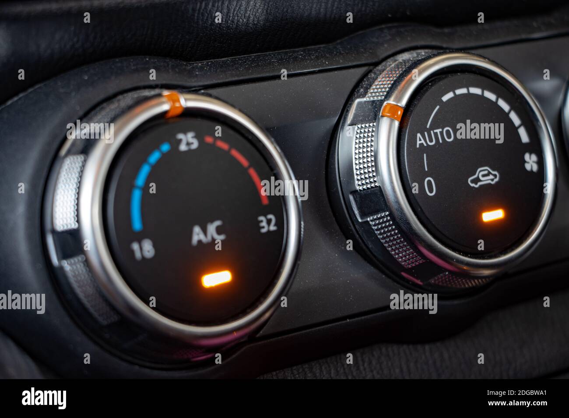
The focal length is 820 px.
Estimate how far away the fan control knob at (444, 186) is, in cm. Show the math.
Edges: (443, 50), (443, 292)
True size ≈ 5.2 cm
Size in the image = 292 - 50 = 242 px
Depth = focal length × true size / size in the image = 820 × 5.2 / 242 = 17.6 cm
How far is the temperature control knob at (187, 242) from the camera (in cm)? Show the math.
Edges: (167, 91), (167, 364)
True size ≈ 5.0 cm
Size in the image = 364 - 91 = 273 px
Depth = focal length × true size / size in the image = 820 × 5.0 / 273 = 15.0 cm
